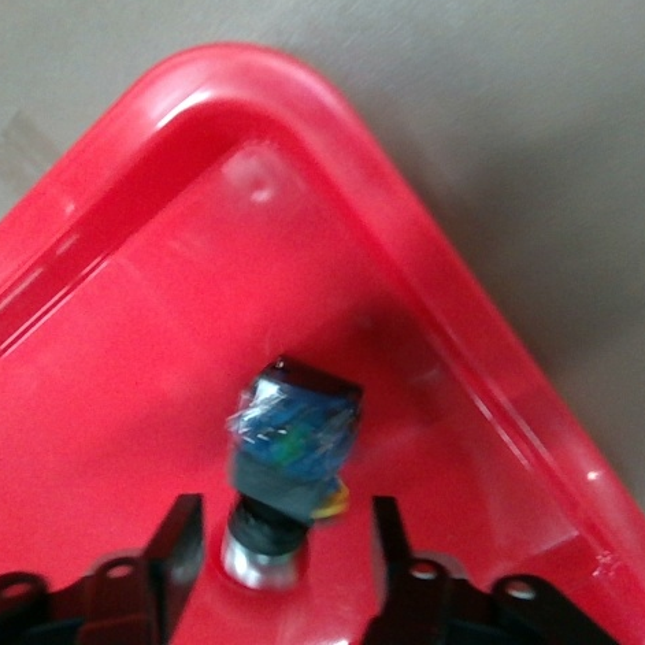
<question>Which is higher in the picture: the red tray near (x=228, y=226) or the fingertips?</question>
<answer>In the picture, the red tray near (x=228, y=226) appears higher than the fingertips.</answer>
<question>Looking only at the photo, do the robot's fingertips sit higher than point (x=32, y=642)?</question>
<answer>Yes.</answer>
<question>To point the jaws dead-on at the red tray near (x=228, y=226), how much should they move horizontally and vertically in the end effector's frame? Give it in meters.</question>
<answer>The gripper should go 0.019 meters to the left and 0.092 meters up.</answer>
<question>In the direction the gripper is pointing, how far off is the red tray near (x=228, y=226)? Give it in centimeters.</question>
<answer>1.5 centimeters more.</answer>
